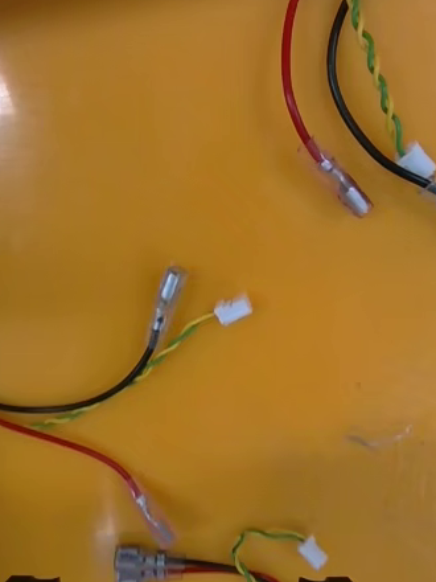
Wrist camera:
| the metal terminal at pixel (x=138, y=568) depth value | 0.157 m |
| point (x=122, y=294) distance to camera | 0.137 m |
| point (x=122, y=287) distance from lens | 0.137 m |
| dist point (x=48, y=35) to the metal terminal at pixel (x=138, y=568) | 0.151 m |
